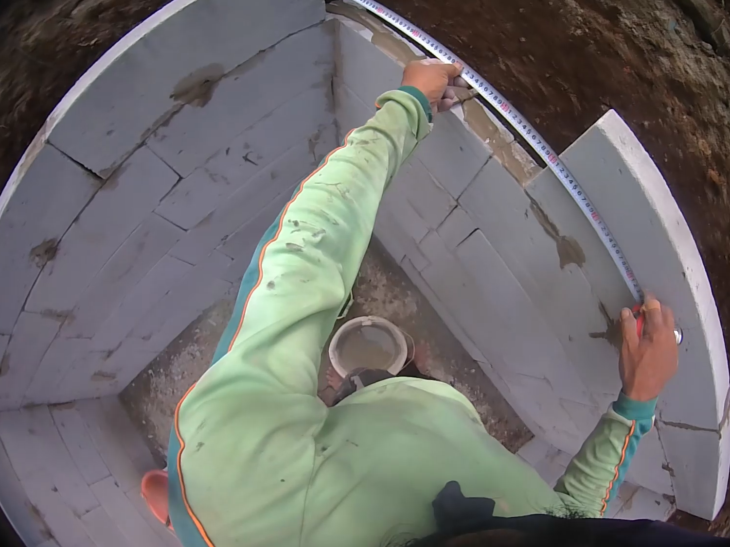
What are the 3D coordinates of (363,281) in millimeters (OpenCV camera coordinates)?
(-7, 40, 1432)

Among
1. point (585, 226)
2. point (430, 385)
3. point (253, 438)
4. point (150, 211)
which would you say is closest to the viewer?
point (253, 438)

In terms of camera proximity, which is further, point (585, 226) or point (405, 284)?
point (405, 284)

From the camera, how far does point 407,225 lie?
3.271 feet

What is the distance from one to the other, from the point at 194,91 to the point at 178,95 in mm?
36

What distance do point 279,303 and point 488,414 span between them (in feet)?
4.715

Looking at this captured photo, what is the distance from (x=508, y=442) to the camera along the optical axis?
1.222m

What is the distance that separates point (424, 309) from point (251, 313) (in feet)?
3.932

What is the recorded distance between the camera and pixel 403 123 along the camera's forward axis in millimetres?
326

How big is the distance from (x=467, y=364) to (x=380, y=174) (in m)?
1.241

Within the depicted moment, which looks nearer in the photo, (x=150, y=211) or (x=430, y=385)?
(x=430, y=385)

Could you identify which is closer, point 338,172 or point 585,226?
point 338,172

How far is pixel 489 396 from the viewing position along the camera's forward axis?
4.258 ft

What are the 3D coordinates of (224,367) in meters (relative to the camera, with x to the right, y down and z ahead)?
(-0.101, 0.068, 0.191)

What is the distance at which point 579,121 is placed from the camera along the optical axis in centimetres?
34.3

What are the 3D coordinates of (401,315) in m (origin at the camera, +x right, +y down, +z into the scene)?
(0.170, 0.195, 1.380)

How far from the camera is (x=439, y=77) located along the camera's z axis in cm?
32.7

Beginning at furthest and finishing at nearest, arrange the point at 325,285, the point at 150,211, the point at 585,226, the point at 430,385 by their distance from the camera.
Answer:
1. the point at 150,211
2. the point at 430,385
3. the point at 585,226
4. the point at 325,285

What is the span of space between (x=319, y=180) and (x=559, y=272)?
0.445 metres

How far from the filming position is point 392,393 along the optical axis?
46.9cm

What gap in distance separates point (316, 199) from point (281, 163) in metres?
0.703

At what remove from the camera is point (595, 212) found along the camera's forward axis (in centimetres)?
31.1

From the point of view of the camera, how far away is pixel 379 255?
4.650 feet
